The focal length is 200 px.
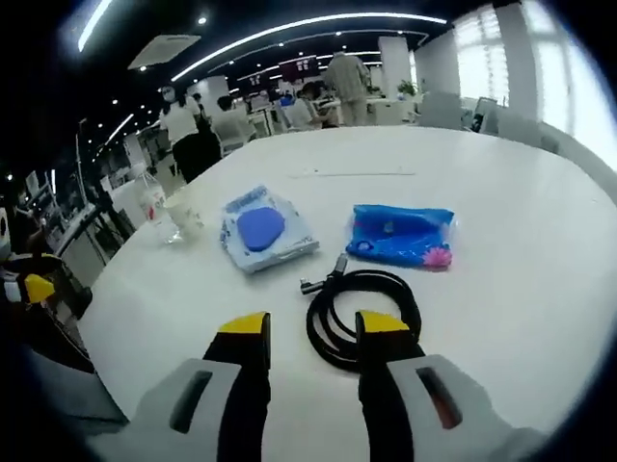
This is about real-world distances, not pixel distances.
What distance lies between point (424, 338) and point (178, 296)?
306 mm

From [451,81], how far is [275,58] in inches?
171.27

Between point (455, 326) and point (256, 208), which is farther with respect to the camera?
point (256, 208)

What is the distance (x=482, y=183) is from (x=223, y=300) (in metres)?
0.535

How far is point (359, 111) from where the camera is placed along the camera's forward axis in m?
2.354

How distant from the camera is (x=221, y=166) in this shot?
29.37 inches

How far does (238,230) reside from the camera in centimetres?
32.4

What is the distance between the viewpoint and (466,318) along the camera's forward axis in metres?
0.144

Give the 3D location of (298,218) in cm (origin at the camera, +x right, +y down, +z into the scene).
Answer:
(-2.1, -1.3, 31.1)

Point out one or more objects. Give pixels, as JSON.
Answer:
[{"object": "cable", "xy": [412, 306]}]

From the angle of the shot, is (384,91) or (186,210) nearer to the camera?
(186,210)

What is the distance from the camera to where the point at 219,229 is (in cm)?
35.3

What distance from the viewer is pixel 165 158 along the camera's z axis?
4.181m

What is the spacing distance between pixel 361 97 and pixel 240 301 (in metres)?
2.755

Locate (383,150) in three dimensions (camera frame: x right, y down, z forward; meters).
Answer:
(0.213, -0.231, 0.553)

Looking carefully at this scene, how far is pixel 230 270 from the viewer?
263mm

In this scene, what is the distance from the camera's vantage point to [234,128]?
2.462m

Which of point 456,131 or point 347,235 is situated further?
point 456,131
